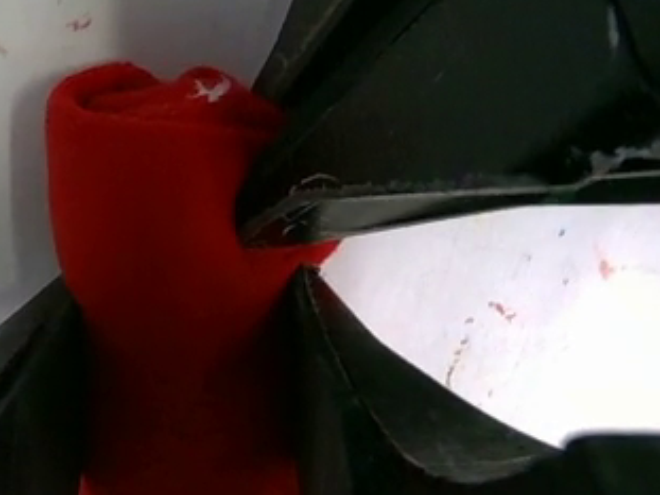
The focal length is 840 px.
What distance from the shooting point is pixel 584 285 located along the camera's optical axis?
0.202 meters

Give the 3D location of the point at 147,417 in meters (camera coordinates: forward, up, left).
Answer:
(0.127, -0.026, 0.028)

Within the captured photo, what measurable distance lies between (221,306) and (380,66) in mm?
51

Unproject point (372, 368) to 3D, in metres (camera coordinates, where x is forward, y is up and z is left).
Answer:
(0.100, -0.014, -0.005)

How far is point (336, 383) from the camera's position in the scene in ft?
0.313

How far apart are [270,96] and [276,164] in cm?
1.1

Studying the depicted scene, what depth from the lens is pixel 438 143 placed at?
2.98 inches

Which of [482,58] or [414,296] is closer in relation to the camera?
[482,58]

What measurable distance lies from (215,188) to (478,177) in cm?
5.3

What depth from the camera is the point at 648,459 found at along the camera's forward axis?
0.037 meters

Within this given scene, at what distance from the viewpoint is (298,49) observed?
0.103 meters

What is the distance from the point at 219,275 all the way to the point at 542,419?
0.409 ft

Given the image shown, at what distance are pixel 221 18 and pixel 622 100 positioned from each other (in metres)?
0.090

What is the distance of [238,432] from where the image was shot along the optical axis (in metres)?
0.131

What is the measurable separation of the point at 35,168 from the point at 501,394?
125mm

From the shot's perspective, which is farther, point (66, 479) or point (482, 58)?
point (66, 479)

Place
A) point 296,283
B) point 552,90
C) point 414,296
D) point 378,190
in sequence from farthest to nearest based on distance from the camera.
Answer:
point 414,296 → point 296,283 → point 378,190 → point 552,90

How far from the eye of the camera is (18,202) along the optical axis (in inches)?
5.33

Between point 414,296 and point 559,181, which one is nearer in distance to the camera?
point 559,181

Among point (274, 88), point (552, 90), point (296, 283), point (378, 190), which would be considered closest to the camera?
point (552, 90)

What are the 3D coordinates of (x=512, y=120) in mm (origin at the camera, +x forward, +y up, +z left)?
(66, 10, -14)

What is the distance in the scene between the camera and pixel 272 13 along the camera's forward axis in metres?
0.138

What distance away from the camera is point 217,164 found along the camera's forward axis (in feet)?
0.377
